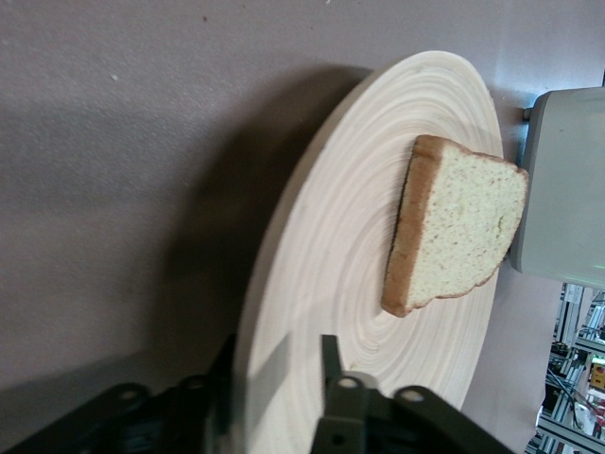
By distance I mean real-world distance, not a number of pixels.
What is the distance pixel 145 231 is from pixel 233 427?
0.262 feet

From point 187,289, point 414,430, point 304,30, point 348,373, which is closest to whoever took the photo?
point 414,430

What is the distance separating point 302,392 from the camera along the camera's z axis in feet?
0.599

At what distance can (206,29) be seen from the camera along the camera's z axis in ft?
0.458

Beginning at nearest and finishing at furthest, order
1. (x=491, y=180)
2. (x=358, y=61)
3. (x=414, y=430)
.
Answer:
(x=414, y=430), (x=358, y=61), (x=491, y=180)

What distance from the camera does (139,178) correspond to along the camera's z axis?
5.13 inches

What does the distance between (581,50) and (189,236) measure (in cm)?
83.0

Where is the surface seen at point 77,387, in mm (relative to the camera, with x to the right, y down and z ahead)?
(-79, 54, 126)

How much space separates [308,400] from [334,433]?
0.110m

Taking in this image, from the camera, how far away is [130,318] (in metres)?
0.136

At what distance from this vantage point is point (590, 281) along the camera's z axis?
1.414 ft

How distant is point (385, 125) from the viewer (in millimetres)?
189

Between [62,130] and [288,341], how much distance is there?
117 millimetres

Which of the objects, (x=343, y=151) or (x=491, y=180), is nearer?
(x=343, y=151)

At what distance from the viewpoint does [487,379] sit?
0.544 metres

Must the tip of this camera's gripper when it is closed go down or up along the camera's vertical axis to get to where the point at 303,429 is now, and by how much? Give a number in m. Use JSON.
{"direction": "down", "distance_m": 0.040}

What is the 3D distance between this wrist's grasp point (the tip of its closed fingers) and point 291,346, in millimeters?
11

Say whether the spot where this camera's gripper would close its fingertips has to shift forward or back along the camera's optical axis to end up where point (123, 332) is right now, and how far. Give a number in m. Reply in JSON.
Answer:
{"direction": "back", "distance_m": 0.029}

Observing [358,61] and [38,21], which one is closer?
[38,21]

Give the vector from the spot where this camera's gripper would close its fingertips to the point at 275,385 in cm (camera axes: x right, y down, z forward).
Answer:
(-0.3, 0.4, -0.7)

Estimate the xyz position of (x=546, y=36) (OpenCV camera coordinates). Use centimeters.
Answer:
(32.2, -26.0, 48.5)

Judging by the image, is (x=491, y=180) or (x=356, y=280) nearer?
(x=356, y=280)

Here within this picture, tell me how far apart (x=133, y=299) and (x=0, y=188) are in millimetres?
55

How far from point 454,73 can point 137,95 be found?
0.584 ft

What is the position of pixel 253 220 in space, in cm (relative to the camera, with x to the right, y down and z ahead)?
(-2.4, -0.5, 17.2)

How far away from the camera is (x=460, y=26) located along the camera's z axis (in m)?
0.295

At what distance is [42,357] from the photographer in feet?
0.383
